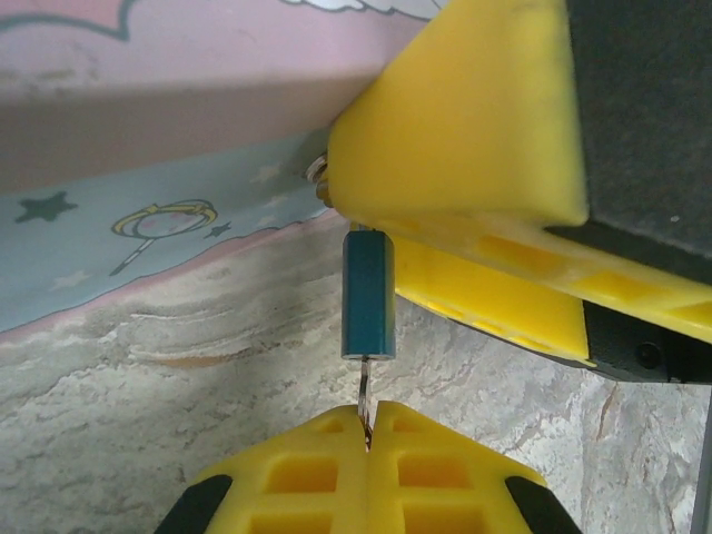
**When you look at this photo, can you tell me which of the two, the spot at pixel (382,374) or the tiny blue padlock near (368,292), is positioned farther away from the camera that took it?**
The spot at pixel (382,374) is deeper.

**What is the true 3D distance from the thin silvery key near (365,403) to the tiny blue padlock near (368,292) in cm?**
Close to 2.5 cm.

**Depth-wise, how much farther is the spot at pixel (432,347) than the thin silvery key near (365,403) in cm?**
The spot at pixel (432,347) is farther by 5.8 cm.

